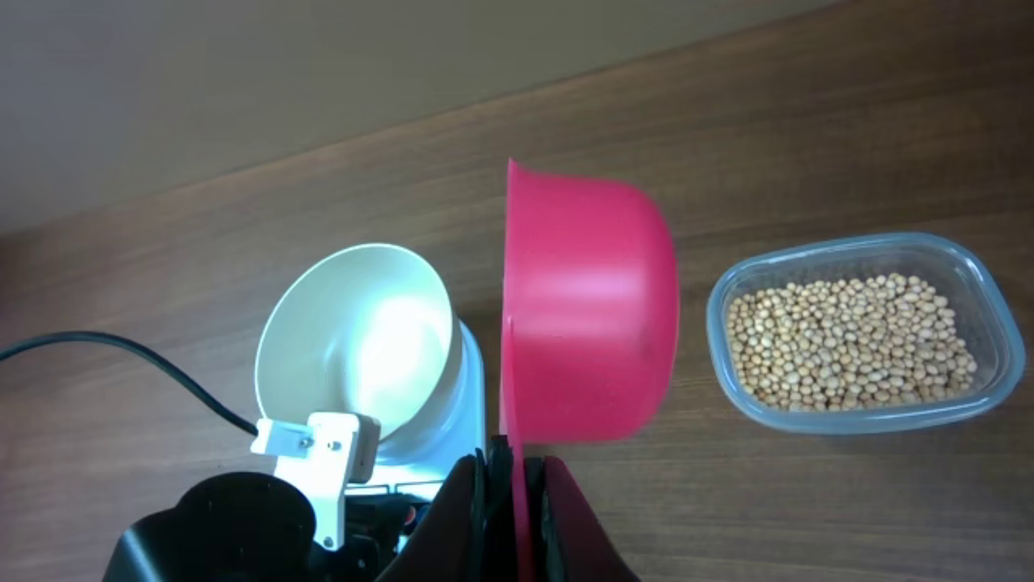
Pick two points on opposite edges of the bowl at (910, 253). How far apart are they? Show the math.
True size ~ 12.3 cm
Edge pixels: (853, 237), (877, 431)
Size in pixels = sqrt((877 - 853)**2 + (431 - 237)**2) = 195 px
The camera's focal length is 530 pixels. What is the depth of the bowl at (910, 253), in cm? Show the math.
Distance = focal length * true size / size in pixels = 530 * 12.3 / 195 = 33.4 cm
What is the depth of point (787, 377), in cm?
33.3
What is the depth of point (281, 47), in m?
0.528
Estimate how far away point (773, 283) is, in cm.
36.8
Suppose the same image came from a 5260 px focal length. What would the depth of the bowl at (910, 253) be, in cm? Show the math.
Distance = focal length * true size / size in pixels = 5260 * 12.3 / 195 = 331.8 cm
